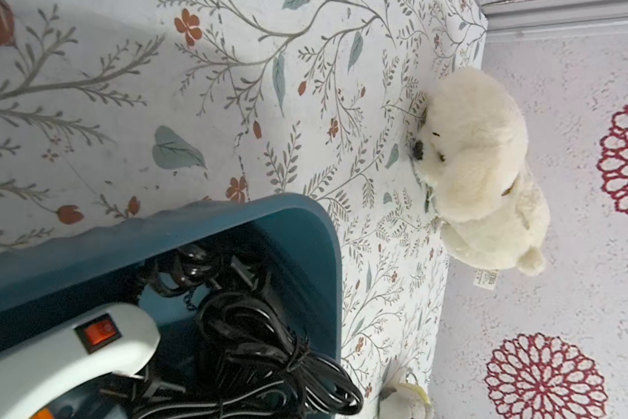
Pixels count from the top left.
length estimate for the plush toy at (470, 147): 22 centimeters
